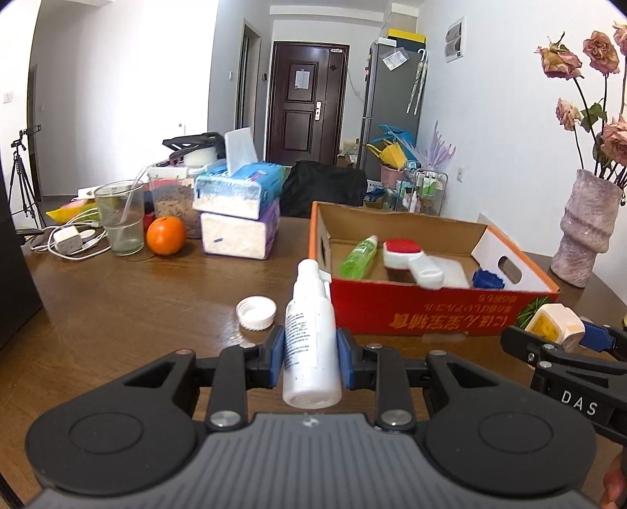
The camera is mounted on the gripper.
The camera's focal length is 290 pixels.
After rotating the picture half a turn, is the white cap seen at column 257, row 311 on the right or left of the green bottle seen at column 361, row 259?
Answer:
right
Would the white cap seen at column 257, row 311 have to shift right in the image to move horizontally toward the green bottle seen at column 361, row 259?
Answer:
yes
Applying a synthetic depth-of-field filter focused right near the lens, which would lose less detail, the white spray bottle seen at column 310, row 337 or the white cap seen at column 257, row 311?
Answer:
the white spray bottle
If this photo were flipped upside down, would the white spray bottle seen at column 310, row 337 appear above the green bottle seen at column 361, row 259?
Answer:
yes
